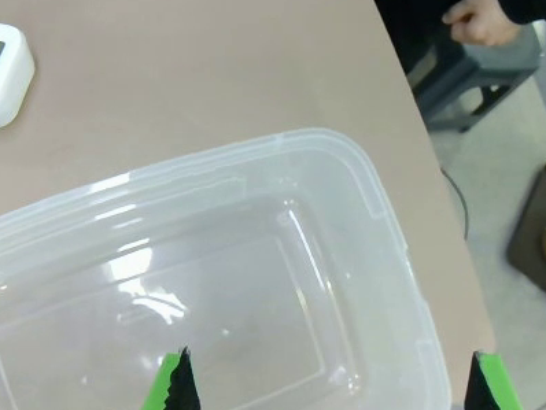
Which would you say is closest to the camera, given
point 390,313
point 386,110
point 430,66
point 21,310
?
point 390,313

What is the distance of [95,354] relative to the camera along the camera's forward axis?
33.4 cm

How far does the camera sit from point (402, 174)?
40.2cm

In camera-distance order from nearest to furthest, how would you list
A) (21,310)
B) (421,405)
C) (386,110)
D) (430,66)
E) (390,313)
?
1. (421,405)
2. (390,313)
3. (21,310)
4. (386,110)
5. (430,66)

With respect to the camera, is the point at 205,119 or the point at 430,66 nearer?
the point at 205,119

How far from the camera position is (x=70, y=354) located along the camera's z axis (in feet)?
1.08

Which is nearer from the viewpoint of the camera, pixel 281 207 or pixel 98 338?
pixel 98 338

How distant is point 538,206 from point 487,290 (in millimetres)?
328

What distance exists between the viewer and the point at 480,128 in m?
1.46

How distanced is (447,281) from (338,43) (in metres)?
0.22

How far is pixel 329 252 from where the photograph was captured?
14.59 inches

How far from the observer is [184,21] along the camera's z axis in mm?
394

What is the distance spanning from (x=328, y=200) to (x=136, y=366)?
182 mm

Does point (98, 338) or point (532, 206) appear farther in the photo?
point (532, 206)

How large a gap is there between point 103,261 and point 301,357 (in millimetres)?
162

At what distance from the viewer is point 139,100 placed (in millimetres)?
375

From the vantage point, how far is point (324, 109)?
0.40m

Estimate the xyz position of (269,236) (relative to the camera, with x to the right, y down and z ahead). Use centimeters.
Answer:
(-0.3, 2.4, 37.3)

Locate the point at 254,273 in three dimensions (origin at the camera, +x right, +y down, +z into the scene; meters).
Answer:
(-0.014, 0.051, 0.366)

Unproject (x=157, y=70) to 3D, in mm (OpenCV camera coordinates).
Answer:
(-93, -107, 382)

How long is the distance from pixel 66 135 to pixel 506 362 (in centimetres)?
141.5

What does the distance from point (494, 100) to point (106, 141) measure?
3.733 feet

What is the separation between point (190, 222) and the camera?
36.2cm
